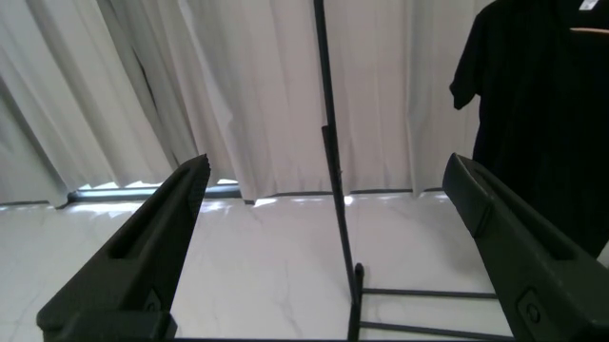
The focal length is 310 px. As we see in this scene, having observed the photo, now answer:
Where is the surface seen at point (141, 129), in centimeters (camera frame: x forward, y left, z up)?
(180.4, 96.6, 27.0)

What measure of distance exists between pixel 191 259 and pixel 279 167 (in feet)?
2.21

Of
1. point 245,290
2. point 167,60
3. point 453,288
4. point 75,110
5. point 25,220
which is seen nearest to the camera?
point 453,288

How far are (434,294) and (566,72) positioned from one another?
841 mm

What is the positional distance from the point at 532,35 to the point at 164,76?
154.9 centimetres

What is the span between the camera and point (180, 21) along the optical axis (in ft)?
4.59

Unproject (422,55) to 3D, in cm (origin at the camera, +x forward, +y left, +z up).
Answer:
(133.9, -52.8, 52.9)

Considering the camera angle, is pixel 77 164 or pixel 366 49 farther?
pixel 77 164

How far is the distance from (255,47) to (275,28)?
136 millimetres

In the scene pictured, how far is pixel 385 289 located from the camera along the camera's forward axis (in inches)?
46.85

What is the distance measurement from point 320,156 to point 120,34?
43.55 inches

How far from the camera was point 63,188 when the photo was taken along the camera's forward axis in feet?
6.97

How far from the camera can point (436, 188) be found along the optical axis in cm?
164.3

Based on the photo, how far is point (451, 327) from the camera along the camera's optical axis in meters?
1.02

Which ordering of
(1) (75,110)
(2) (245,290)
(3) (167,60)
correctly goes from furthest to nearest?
(1) (75,110) > (3) (167,60) > (2) (245,290)

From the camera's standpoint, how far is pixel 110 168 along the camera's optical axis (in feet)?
6.55

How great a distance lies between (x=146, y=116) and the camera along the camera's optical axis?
148.9 cm

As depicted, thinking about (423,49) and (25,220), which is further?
(25,220)

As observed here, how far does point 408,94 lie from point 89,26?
1.62 metres

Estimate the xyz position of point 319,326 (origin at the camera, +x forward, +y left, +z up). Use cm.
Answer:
(109.9, -5.7, -54.8)

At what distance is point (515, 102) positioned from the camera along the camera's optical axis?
680 millimetres

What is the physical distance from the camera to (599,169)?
63.0 centimetres

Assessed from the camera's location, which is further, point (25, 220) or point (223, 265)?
point (25, 220)
